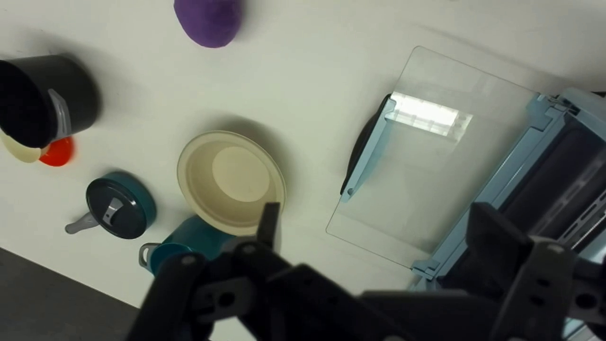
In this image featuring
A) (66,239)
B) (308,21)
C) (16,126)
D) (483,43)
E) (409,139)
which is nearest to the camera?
(483,43)

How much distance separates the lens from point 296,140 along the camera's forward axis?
1.486 feet

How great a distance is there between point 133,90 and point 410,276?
474mm

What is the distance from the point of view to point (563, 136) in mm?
306

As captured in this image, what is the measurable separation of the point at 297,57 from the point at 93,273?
0.624m

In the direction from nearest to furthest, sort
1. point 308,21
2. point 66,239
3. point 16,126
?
1. point 308,21
2. point 16,126
3. point 66,239

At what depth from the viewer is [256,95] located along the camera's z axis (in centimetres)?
43.9

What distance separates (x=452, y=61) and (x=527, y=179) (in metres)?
0.140

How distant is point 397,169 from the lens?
0.433m

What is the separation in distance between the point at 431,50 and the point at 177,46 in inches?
11.99

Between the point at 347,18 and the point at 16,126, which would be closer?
the point at 347,18

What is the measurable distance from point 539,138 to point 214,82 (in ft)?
1.204

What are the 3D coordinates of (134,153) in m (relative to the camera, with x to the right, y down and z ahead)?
(-0.263, -0.028, 0.538)

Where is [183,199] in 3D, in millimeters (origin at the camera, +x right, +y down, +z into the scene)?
(-191, 45, 552)

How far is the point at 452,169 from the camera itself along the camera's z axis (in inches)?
16.33

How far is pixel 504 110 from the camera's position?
1.216 ft

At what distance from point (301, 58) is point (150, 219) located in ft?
1.200

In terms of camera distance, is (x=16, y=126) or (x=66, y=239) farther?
(x=66, y=239)

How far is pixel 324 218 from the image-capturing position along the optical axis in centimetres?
49.7

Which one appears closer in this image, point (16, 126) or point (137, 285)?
point (16, 126)

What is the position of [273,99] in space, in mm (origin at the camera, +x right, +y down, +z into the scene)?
(-38, -90, 435)

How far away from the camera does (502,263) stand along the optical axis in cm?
13.2

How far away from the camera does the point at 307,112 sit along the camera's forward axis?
43.1 cm
